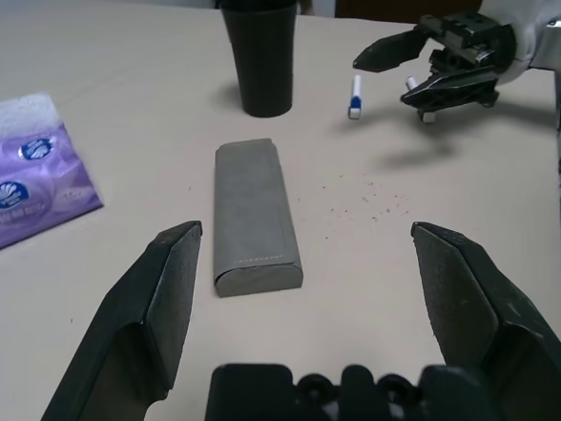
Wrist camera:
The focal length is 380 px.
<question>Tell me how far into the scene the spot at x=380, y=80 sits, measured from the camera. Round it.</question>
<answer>0.50 meters.</answer>
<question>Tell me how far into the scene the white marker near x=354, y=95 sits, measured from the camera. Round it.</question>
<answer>0.45 meters.</answer>
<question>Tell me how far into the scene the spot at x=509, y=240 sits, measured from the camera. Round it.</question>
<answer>0.27 meters.</answer>
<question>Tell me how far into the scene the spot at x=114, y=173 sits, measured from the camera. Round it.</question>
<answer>0.37 meters.</answer>
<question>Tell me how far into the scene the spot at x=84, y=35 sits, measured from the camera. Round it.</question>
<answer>0.75 meters.</answer>
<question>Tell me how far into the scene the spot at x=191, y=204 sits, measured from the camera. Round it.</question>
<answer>0.33 meters.</answer>
